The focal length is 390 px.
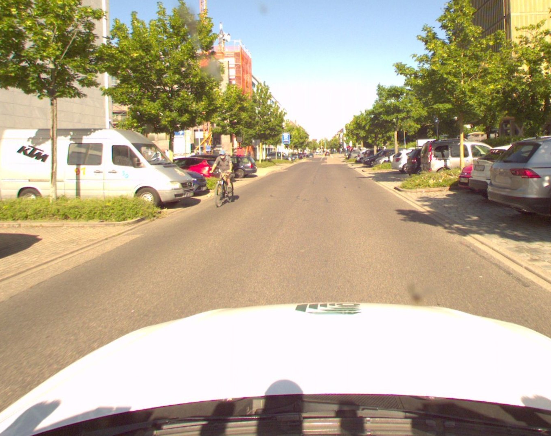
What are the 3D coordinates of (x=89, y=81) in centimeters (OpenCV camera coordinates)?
(-502, -369, 1100)

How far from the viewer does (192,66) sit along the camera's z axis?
16513mm

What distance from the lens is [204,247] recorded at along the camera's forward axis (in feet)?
22.3

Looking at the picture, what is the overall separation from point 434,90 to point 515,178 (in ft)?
31.8

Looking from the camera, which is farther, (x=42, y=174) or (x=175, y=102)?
(x=175, y=102)

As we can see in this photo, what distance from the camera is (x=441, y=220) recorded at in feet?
26.5

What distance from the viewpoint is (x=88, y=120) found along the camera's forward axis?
88.8 feet

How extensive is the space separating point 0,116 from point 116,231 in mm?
15581

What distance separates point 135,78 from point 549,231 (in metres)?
15.7

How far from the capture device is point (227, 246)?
6.56m

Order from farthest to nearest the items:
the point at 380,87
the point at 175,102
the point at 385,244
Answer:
the point at 380,87
the point at 175,102
the point at 385,244

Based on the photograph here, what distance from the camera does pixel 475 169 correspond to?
994 cm

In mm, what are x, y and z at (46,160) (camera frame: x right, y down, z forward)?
(-6624, -1749, 12337)

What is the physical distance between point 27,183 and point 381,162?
21.7 metres

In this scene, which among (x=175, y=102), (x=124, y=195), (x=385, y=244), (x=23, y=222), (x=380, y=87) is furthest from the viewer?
(x=380, y=87)

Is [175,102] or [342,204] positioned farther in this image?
[175,102]

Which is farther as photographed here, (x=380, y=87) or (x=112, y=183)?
(x=380, y=87)

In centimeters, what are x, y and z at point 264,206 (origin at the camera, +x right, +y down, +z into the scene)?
(-25, -33, 1126)

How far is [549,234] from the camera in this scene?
6134 mm

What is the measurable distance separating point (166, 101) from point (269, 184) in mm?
5922

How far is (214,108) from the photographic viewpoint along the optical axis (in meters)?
18.6

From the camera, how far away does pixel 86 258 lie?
6954mm

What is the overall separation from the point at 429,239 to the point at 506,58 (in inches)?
928
